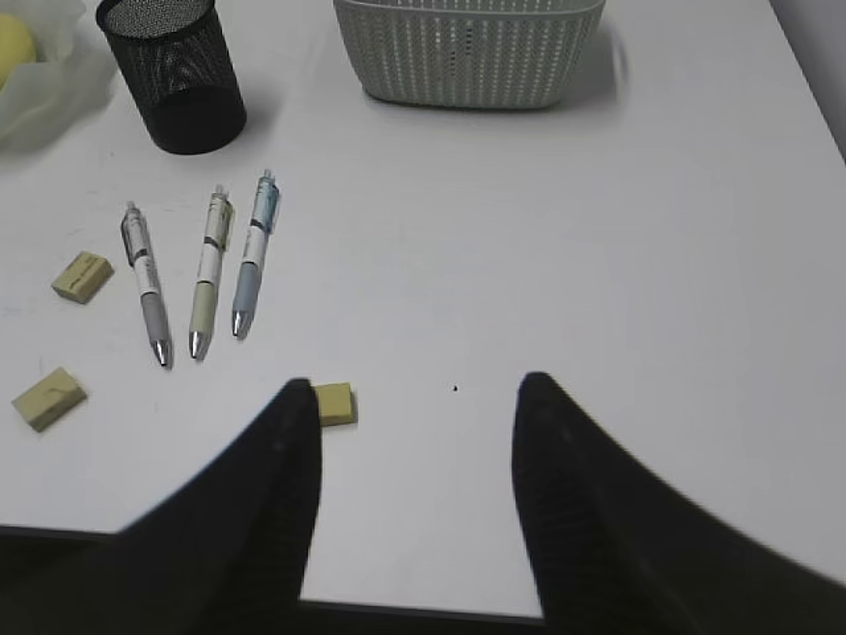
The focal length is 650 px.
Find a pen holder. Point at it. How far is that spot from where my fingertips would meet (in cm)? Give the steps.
Where the fingertips would meet: pixel (419, 429), depth ≈ 12.1 cm
Pen holder: pixel (173, 73), depth ≈ 45.5 cm
Forward = object depth - fingertip depth = 45.5 - 12.1 = 33.4 cm
Right of the fingertips ≈ -17.4 cm
Down from the fingertips ≈ -17.8 cm
Straight-line distance = sqrt(forward^2 + right^2 + down^2) = sqrt(33.4^2 + (-17.4)^2 + (-17.8)^2) = 41.7 cm
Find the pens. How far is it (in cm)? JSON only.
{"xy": [209, 265], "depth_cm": 43.2}
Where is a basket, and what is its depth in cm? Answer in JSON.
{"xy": [463, 54], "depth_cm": 47.9}
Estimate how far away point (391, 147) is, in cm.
50.4
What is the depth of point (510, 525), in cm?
33.1
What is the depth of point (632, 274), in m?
0.423
